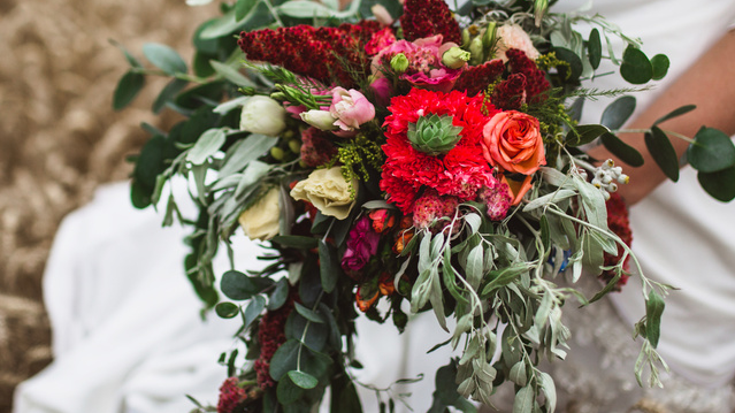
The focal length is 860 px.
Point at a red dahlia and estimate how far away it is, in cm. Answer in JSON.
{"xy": [431, 167], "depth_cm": 60.9}
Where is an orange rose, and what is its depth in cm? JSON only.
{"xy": [514, 148], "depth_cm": 59.5}
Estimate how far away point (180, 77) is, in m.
0.83
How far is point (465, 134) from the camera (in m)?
0.61
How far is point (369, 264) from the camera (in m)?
0.66
